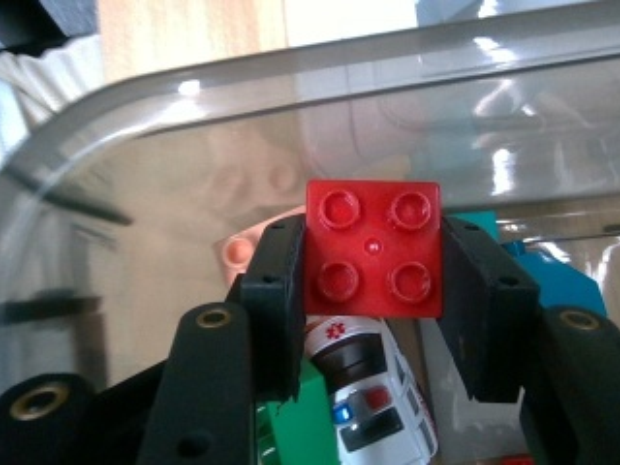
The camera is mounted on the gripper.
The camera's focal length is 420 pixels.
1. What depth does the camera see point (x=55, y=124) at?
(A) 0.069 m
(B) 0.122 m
A
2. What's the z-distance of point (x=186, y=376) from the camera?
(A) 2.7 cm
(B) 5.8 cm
B
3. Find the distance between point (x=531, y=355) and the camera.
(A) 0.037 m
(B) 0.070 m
B
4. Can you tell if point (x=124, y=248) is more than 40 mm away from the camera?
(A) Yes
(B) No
A
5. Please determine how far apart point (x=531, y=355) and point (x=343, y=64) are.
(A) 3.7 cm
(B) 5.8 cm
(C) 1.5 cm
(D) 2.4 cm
B
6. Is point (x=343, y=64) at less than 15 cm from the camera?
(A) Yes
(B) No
A
